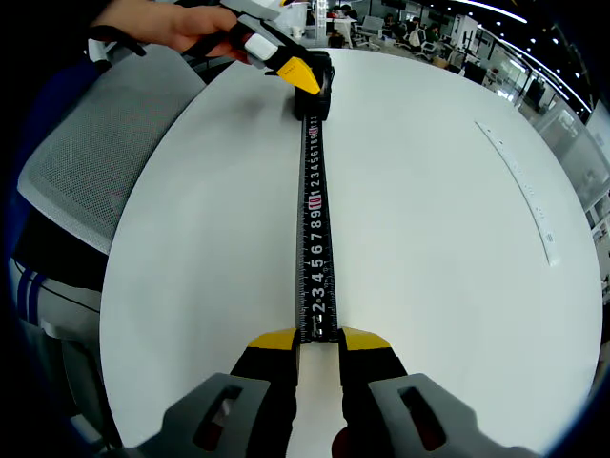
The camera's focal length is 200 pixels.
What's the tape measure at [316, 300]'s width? Around 0.023m
